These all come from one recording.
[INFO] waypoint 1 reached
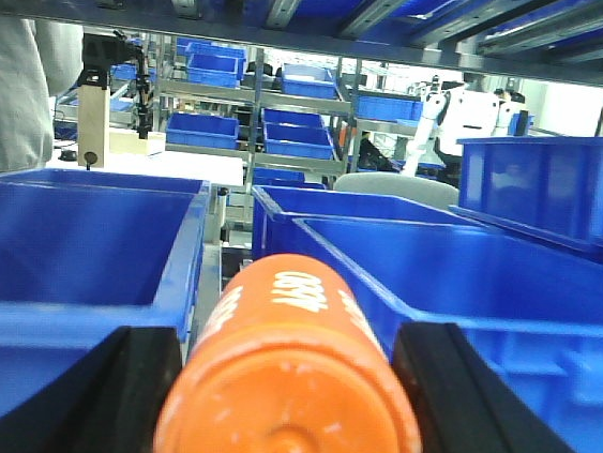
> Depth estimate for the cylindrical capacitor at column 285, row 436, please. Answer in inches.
The range from the camera to the cylindrical capacitor at column 285, row 436 is 3 in.
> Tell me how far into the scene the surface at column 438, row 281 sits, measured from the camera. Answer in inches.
The surface at column 438, row 281 has a depth from the camera of 31 in.
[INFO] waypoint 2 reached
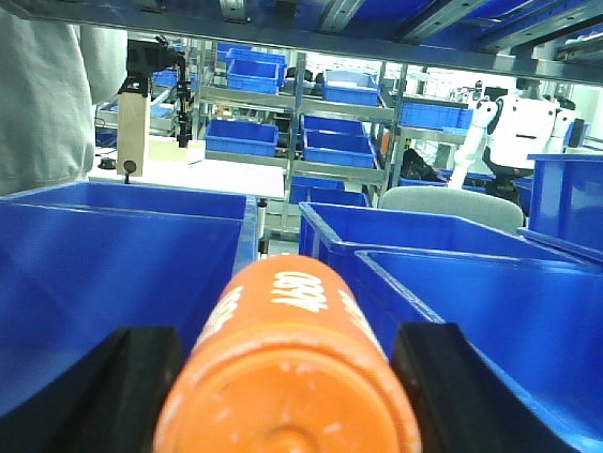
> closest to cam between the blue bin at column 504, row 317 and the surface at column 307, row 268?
Looking at the blue bin at column 504, row 317 and the surface at column 307, row 268, the camera sits closer to the surface at column 307, row 268.
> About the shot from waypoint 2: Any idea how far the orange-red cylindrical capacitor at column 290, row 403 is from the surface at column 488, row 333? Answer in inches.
The actual distance between the orange-red cylindrical capacitor at column 290, row 403 and the surface at column 488, row 333 is close to 26 in.
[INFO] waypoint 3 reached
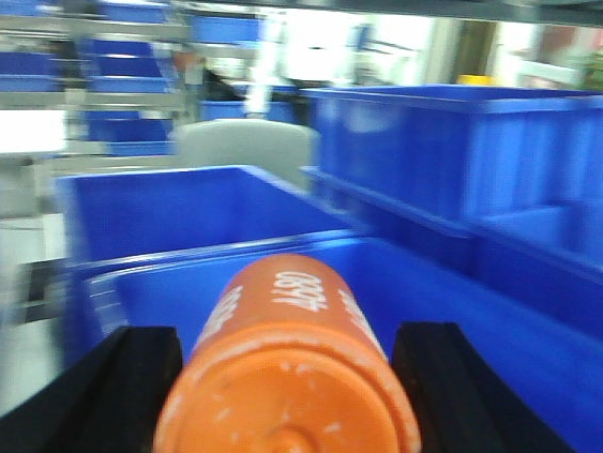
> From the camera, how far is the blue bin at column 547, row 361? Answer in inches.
The estimated depth of the blue bin at column 547, row 361 from the camera is 19 in.
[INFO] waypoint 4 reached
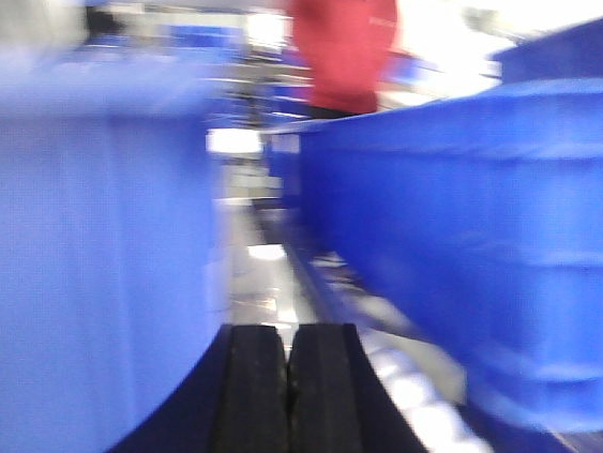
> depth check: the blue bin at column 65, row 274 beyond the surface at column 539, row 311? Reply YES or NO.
NO.
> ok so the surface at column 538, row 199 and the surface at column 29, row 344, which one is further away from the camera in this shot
When the surface at column 538, row 199 and the surface at column 29, row 344 are compared by camera distance, the farther is the surface at column 538, row 199.
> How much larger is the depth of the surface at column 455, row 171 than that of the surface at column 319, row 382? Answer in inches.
Measured from the camera, the surface at column 455, row 171 sits behind the surface at column 319, row 382 by 9 in.
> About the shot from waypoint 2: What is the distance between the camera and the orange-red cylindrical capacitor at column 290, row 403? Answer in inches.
From where the picture was taken, the orange-red cylindrical capacitor at column 290, row 403 is about 3 in away.
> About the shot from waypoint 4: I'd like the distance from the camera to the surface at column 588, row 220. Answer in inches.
The surface at column 588, row 220 is at a depth of 10 in.
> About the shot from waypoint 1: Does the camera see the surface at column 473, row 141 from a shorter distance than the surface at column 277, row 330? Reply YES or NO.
NO.
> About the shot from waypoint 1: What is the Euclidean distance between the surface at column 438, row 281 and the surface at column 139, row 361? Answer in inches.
Between the surface at column 438, row 281 and the surface at column 139, row 361, the distance is 29 in.
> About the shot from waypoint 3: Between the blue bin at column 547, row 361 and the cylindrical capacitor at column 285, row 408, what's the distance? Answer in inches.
From the blue bin at column 547, row 361 to the cylindrical capacitor at column 285, row 408 it is 18 in.
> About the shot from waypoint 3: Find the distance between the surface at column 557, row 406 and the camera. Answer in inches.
The photo places the surface at column 557, row 406 at a depth of 19 in.
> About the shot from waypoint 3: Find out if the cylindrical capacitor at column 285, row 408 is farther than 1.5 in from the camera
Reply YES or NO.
YES.
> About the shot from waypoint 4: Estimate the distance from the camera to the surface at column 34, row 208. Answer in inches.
Relative to the camera, the surface at column 34, row 208 sits at a depth of 8 in.
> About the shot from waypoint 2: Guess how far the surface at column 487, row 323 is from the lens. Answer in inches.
Relative to the camera, the surface at column 487, row 323 sits at a depth of 27 in.
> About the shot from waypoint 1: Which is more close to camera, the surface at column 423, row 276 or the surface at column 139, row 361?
Weighing the surface at column 423, row 276 against the surface at column 139, row 361 for camera distance, the nearer is the surface at column 139, row 361.
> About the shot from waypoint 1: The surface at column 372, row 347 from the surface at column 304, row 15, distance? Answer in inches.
The surface at column 372, row 347 and the surface at column 304, row 15 sit about 37 in from each other.
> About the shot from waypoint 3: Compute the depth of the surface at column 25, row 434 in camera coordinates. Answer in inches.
The depth of the surface at column 25, row 434 is 3 in.
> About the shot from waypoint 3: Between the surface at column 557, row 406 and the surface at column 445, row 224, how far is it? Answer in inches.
The Euclidean distance from the surface at column 445, row 224 to the surface at column 557, row 406 measures 11 in.
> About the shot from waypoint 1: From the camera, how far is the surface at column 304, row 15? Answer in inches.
Relative to the camera, the surface at column 304, row 15 sits at a depth of 37 in.
